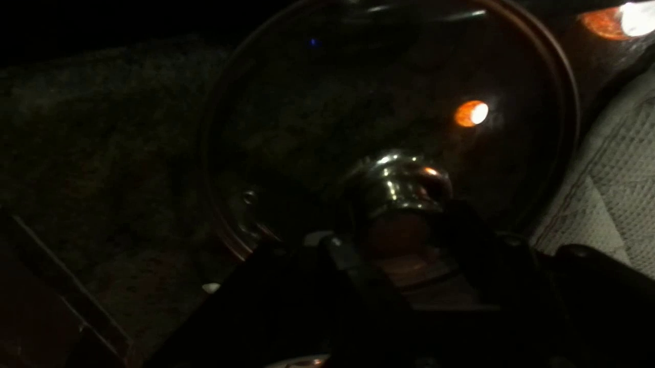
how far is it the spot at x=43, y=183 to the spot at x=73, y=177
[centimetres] 1.7 centimetres
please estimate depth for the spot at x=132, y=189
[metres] 0.210 metres
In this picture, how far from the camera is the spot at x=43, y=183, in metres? 0.205 metres
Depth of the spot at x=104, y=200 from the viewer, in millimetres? 215 millimetres
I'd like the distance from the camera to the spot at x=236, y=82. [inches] 6.8 inches
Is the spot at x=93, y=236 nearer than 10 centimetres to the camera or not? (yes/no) No
